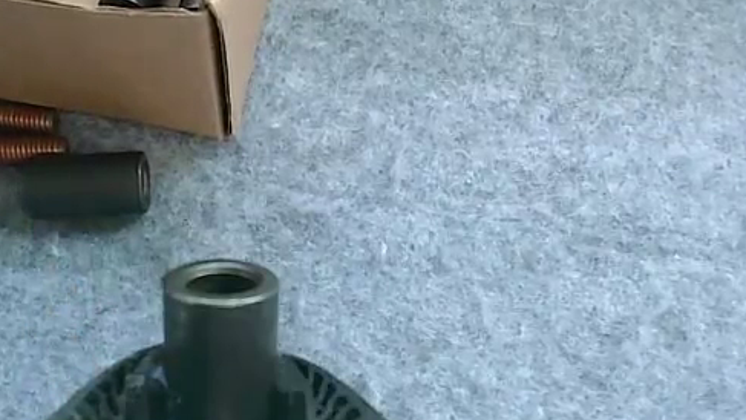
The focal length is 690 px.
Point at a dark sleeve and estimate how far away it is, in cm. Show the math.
Position in the image: (218, 367)
Edges: (166, 377), (276, 377)
Apparent span = 276 − 166 = 110 px
Physical span ≈ 1.8 cm
Depth = focal length × physical span ÷ apparent span = 690 × 1.8 ÷ 110 = 11.3 cm
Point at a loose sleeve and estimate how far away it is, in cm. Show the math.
Position in the image: (88, 183)
Edges: (18, 189), (150, 182)
Apparent span = √((150 − 18)² + (189 − 182)²) = 132 px
Physical span ≈ 3.7 cm
Depth = focal length × physical span ÷ apparent span = 690 × 3.7 ÷ 132 = 19.3 cm
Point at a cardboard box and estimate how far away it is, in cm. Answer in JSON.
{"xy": [46, 60], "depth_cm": 17.8}
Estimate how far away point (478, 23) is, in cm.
22.9
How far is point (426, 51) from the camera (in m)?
0.227
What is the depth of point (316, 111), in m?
0.223
